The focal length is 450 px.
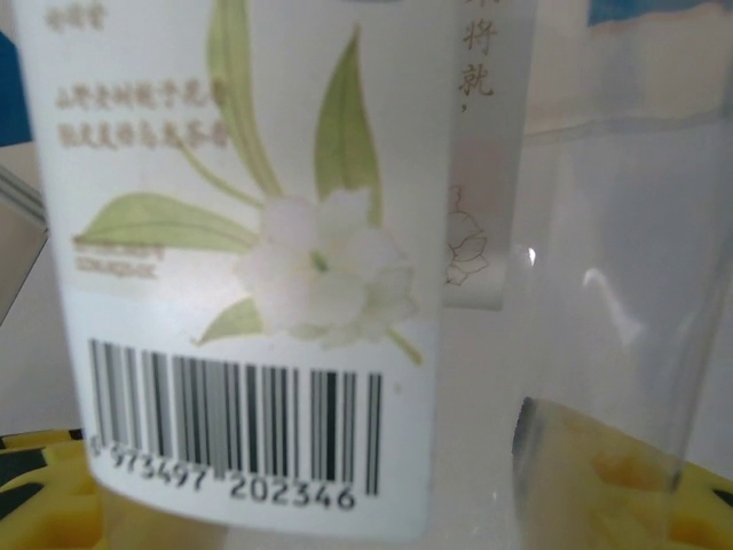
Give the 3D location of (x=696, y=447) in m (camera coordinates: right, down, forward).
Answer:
(0.271, 0.140, 0.363)

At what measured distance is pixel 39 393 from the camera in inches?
23.80

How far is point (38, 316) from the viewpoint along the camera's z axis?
686 mm

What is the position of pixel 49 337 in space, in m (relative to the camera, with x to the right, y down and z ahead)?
(-0.462, 0.092, 0.655)

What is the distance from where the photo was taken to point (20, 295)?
72.6 centimetres

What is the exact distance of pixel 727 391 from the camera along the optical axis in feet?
1.23

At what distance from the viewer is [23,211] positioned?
82.4 cm

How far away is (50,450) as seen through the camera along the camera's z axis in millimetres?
281

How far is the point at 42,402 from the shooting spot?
1.949 ft

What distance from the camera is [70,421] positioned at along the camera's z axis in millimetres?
565

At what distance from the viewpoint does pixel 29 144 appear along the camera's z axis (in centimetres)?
72.1
